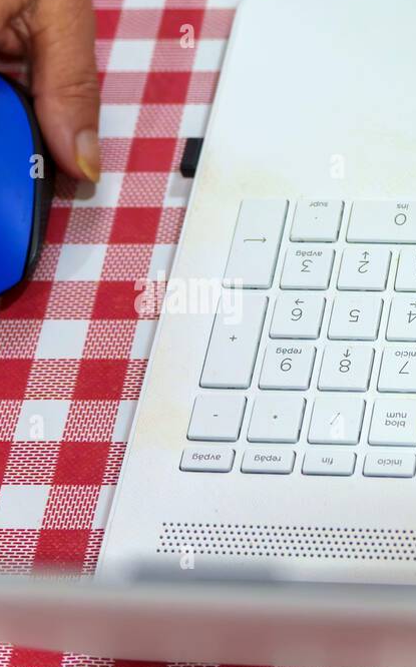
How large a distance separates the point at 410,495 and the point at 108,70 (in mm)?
346

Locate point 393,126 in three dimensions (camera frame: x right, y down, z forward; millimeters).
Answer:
(92, -102, 711)

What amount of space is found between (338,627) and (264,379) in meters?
0.30

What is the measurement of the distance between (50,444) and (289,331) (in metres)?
0.12

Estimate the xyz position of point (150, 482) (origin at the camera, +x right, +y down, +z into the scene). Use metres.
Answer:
(-0.02, 0.06, 0.61)

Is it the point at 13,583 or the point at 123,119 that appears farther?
the point at 123,119

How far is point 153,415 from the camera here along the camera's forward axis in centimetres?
63

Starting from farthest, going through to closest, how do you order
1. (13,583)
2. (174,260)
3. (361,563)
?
(174,260), (361,563), (13,583)

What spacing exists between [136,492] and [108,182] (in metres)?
0.22

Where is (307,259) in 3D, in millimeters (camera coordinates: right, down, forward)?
(46, -34, 665)

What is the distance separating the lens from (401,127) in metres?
0.71

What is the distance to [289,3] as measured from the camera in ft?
2.54

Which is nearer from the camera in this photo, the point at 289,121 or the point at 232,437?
the point at 232,437

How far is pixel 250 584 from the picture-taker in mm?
319

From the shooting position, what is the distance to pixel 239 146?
721mm

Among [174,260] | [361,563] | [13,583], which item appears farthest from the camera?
[174,260]

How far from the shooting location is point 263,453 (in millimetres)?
606

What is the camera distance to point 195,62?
808 millimetres

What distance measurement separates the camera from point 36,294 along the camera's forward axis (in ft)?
2.38

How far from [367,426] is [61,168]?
9.6 inches

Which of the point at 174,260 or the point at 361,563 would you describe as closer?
the point at 361,563

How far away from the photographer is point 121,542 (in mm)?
594

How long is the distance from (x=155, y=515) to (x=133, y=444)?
0.04m
